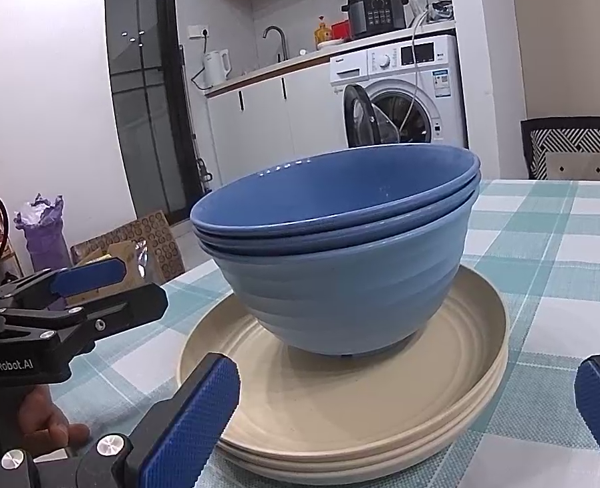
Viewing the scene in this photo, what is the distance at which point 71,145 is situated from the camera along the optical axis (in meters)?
1.549

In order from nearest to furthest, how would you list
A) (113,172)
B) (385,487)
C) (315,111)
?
(385,487), (113,172), (315,111)

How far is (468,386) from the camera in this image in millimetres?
184

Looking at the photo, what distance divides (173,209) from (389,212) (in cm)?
272.0

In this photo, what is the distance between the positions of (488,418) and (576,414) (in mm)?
49

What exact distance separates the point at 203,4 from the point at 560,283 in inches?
118.34

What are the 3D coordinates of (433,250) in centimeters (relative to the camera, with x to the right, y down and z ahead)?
(6.0, 0.3, 17.8)

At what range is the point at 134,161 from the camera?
246.8 centimetres

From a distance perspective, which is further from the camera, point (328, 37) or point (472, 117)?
point (328, 37)

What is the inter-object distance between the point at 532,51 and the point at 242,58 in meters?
2.044

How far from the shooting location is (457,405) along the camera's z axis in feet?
0.496

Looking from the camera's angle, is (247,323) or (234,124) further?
(234,124)

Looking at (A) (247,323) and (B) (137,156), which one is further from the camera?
(B) (137,156)

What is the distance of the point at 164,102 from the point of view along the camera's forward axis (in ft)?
8.343

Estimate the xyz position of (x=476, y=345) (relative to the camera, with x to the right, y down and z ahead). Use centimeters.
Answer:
(10.0, 6.0, 21.6)

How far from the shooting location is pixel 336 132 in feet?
6.659

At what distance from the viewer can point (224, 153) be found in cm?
278.3

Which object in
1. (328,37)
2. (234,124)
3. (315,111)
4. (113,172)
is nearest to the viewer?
(113,172)

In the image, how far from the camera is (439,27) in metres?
1.430

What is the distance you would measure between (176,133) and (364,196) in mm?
2614

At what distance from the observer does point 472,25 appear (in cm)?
132.2

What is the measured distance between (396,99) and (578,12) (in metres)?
1.016

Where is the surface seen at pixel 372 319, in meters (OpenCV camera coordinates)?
(0.034, 0.036, 0.193)
